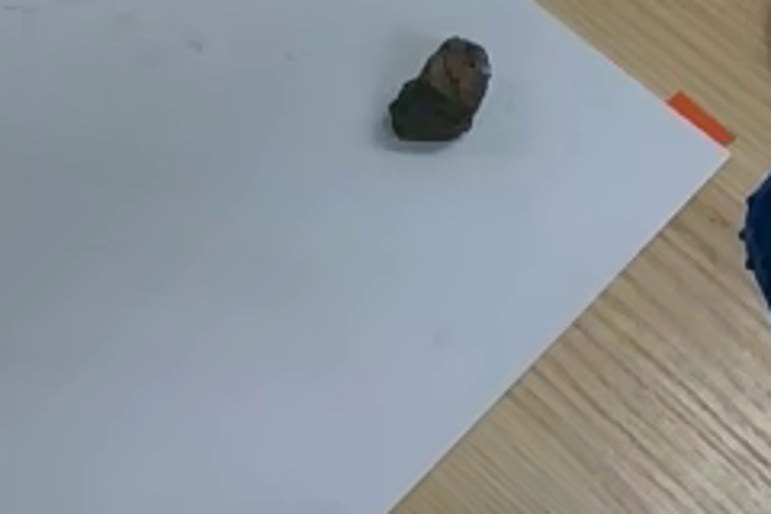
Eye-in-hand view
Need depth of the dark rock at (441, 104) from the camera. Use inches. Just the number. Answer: 12.1
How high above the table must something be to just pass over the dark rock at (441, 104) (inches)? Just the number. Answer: 0.8
